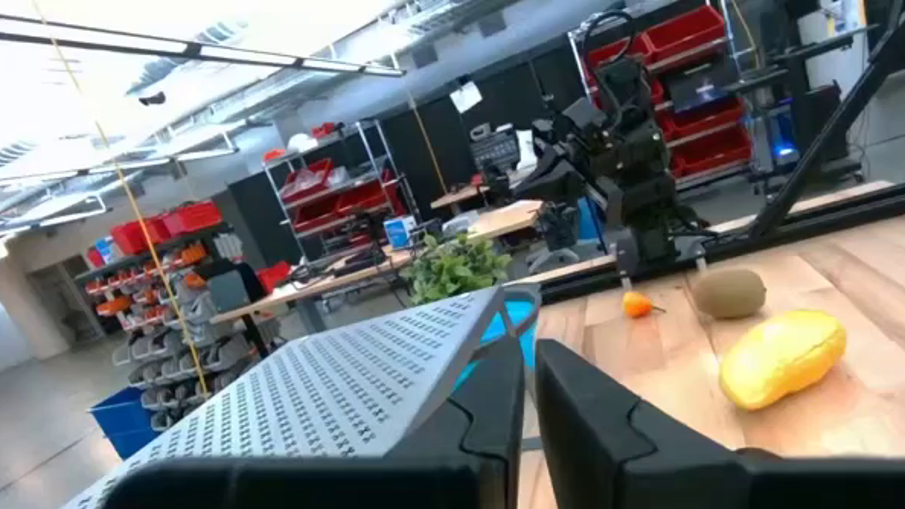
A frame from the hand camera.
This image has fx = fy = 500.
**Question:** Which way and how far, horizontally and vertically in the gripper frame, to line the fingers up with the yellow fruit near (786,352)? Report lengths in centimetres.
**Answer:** Shift 22.4 cm right and 12.7 cm down.

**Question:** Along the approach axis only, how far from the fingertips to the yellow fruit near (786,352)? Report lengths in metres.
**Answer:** Roughly 0.242 m ahead of the tips.

